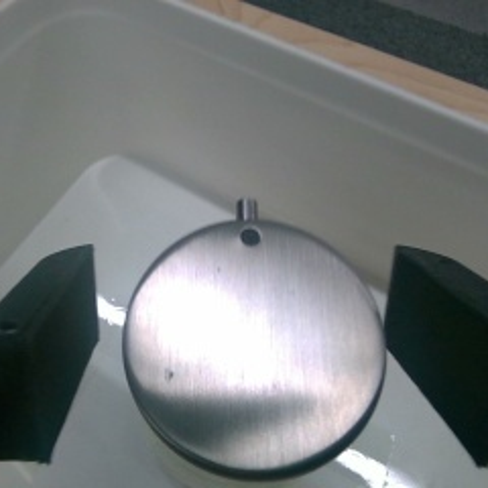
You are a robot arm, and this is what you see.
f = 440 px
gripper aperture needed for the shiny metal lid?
0.049 meters

